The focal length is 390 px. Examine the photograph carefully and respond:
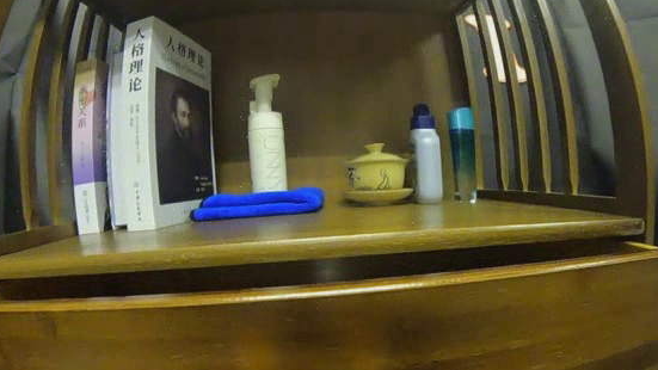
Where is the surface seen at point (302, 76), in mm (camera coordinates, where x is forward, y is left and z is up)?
(581, 39, 193)

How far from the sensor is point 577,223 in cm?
23.0

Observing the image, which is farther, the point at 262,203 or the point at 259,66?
the point at 259,66

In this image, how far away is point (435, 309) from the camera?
0.450 ft

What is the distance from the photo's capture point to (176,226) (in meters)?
0.37

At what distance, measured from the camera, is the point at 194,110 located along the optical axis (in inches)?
18.31

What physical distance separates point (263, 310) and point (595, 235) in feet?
0.76

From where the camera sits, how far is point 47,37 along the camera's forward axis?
31.6cm

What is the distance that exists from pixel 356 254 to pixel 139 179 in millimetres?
252

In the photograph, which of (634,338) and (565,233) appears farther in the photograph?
(565,233)

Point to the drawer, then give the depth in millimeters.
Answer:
[317,362], 133 millimeters

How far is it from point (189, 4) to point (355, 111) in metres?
0.32

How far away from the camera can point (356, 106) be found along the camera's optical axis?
0.59 m

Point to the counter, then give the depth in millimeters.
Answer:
(317,235), 226 millimeters

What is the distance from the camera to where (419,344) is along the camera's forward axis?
0.14 metres

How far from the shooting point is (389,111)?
1.940ft

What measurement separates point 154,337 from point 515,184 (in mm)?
460

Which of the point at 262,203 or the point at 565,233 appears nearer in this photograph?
the point at 565,233

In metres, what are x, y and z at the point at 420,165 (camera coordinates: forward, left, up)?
(0.462, -0.109, 0.030)
